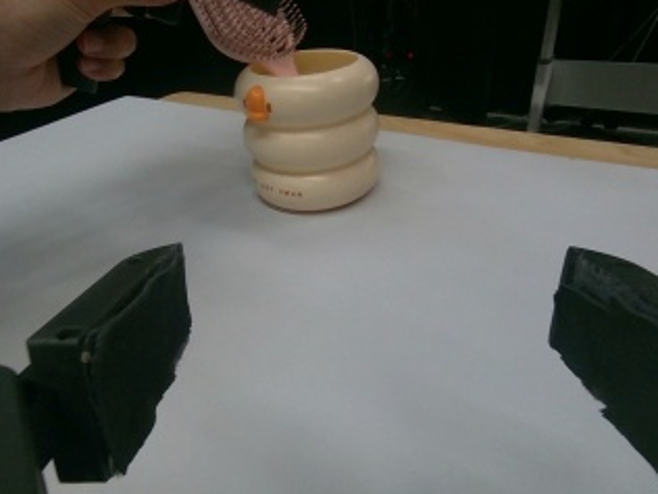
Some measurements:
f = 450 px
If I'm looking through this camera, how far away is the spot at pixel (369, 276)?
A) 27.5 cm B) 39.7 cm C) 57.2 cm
A
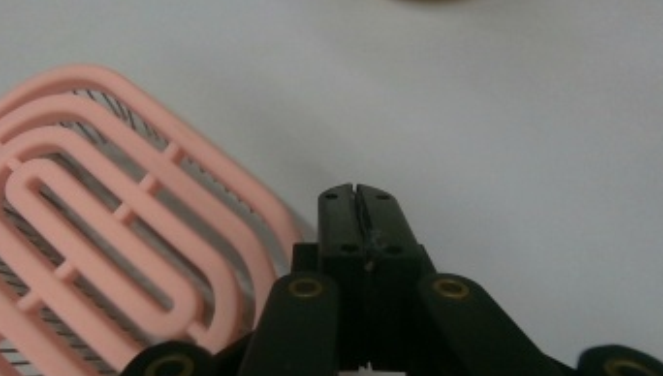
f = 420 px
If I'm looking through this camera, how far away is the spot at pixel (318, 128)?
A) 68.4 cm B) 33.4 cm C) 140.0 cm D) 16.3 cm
D
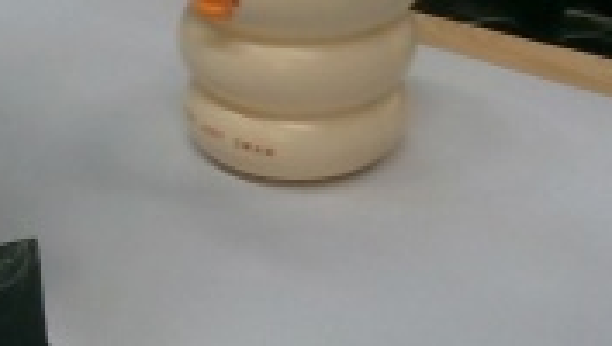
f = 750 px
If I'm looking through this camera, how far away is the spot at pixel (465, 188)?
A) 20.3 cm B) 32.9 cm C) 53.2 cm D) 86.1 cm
B
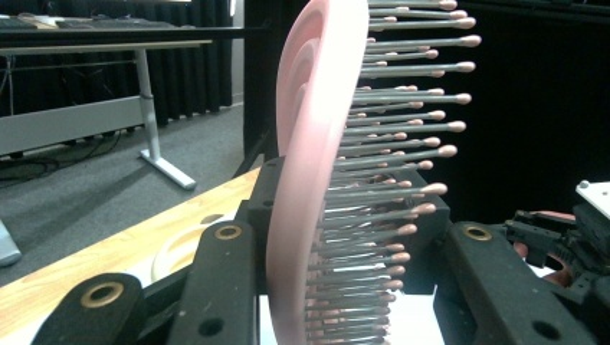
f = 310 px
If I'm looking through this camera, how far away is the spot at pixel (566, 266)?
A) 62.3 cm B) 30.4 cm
B
